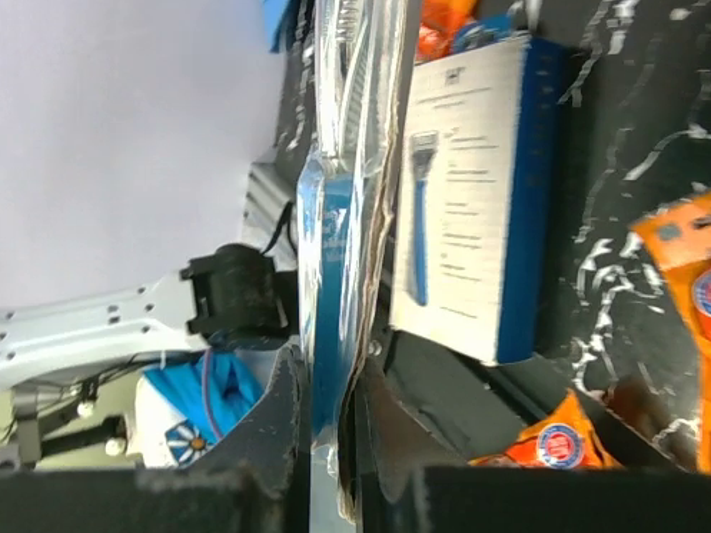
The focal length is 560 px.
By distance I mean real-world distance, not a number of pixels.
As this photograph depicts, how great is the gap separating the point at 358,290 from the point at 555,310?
256 mm

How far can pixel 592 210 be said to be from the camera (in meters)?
0.314

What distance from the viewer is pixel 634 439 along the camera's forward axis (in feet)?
0.959

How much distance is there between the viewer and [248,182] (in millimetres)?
793

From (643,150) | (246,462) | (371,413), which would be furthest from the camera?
(643,150)

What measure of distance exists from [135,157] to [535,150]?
21.52 inches

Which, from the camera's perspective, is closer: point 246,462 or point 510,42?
point 246,462

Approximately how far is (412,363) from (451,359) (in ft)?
0.163

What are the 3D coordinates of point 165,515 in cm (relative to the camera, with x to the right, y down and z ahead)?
(-1.2, 1.5, 3.3)

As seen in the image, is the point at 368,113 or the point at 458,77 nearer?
the point at 368,113

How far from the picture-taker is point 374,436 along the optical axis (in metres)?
0.087

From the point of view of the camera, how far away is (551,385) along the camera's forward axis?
34.2 cm

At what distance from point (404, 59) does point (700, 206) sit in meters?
0.204

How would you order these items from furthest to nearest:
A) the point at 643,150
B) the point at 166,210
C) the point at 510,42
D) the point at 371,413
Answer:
the point at 166,210, the point at 510,42, the point at 643,150, the point at 371,413

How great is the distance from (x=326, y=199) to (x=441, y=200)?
0.271 m

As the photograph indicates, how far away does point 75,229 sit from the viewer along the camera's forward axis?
714 millimetres

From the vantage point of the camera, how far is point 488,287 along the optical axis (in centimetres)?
33.6

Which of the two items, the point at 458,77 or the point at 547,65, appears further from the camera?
the point at 458,77

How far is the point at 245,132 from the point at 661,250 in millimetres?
600

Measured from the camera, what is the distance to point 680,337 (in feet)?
0.890

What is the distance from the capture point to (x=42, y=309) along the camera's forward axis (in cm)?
45.3

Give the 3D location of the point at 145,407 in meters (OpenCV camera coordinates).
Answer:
(-0.318, 0.214, 0.832)

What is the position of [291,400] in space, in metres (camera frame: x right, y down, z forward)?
(-0.012, 0.025, 0.102)
